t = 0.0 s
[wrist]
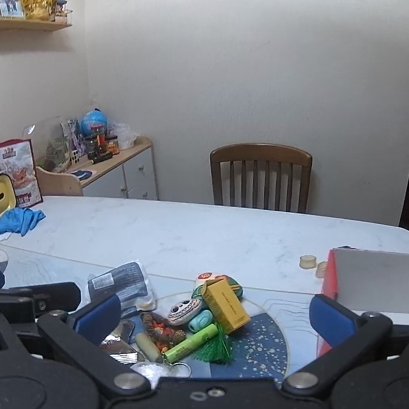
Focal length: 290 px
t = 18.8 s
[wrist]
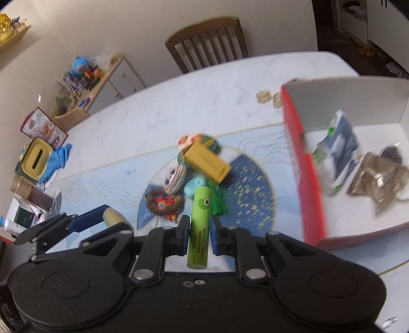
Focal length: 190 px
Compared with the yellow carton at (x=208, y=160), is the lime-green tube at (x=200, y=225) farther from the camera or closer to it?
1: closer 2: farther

1: closer

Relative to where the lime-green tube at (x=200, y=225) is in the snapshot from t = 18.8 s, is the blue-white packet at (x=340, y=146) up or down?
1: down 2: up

2: up

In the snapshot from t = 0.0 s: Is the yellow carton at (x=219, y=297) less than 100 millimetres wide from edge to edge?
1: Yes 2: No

1: Yes

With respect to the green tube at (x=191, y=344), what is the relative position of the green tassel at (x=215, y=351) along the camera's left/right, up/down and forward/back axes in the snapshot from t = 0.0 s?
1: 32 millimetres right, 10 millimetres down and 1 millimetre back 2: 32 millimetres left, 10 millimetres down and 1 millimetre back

1: 32 millimetres right, 10 millimetres down and 1 millimetre back

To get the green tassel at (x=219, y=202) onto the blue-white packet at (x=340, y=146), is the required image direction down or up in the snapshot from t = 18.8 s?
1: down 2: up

2: up

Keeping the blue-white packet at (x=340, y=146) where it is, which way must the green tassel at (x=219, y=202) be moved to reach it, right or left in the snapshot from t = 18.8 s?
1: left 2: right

2: right

